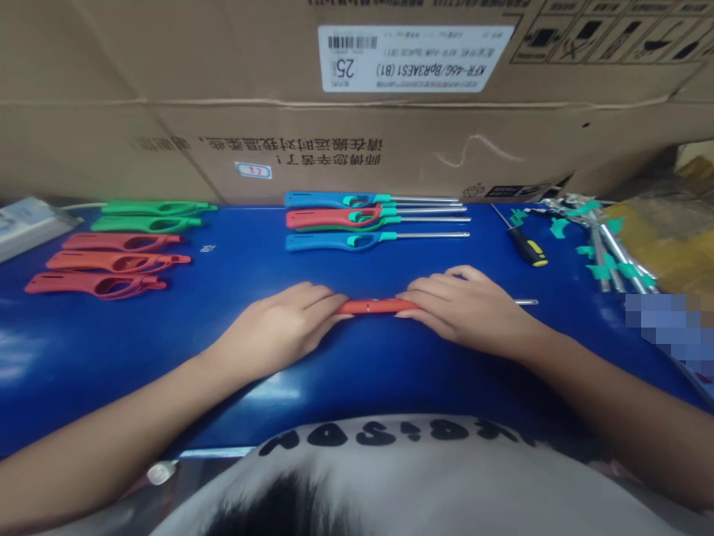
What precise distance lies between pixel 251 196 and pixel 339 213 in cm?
14.6

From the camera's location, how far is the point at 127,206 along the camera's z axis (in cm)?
34.1

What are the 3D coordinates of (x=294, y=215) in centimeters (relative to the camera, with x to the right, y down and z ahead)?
(-8.6, -9.5, 32.5)

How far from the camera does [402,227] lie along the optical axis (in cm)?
35.8

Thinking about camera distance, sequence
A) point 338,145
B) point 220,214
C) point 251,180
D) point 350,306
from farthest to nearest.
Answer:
point 220,214 > point 251,180 > point 338,145 > point 350,306

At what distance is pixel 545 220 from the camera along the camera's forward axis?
1.282 ft

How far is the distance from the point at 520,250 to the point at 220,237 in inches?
16.98

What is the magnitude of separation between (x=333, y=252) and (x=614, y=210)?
0.43 m

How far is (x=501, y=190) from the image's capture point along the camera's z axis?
377 mm

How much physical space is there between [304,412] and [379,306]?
16.0 centimetres

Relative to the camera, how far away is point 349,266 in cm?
33.3

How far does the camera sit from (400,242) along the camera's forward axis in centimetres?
34.7

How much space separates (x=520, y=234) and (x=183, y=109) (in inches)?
17.64

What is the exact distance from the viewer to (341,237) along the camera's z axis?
1.105 feet

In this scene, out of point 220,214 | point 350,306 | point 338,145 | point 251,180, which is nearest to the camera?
point 350,306

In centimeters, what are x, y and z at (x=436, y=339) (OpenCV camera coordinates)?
(8.3, 10.0, 25.4)

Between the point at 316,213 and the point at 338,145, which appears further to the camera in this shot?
the point at 316,213

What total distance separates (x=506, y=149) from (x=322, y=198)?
0.791 feet

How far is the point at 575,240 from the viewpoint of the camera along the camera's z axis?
0.38 metres

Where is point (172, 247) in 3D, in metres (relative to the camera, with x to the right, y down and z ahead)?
(-0.255, -0.037, 0.320)

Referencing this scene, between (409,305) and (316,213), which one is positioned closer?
(409,305)

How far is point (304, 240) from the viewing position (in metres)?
0.33
